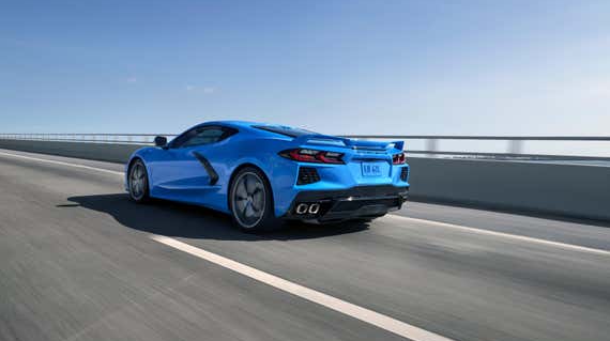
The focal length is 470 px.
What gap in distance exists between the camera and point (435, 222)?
6.47m

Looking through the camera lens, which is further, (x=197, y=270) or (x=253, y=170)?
(x=253, y=170)

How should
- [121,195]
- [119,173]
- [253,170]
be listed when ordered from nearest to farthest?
1. [253,170]
2. [121,195]
3. [119,173]

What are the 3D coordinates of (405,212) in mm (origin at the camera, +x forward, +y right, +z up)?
(7432, 1574, -657)

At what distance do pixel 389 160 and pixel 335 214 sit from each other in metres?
0.96

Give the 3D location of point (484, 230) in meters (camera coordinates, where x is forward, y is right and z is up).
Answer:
(6.04, 2.30, -0.77)

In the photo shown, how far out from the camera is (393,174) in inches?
219

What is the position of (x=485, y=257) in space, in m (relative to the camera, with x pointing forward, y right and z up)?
(4.61, 1.76, -0.85)

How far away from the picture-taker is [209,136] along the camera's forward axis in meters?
6.36

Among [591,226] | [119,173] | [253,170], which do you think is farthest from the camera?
[119,173]

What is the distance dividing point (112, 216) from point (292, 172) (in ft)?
9.41

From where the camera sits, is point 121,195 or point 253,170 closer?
point 253,170

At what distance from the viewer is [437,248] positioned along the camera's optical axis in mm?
4906

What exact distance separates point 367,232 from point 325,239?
693mm

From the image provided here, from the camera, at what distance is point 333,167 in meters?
5.03

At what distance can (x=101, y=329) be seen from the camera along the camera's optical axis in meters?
2.70

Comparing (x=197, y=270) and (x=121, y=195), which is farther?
(x=121, y=195)

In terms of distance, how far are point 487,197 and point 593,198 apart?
1.83 metres

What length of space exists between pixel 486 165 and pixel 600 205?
213cm

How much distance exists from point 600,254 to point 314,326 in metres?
3.63

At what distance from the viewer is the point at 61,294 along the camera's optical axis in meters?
3.29

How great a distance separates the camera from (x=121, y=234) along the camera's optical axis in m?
5.21

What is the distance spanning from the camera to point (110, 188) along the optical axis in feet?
32.0
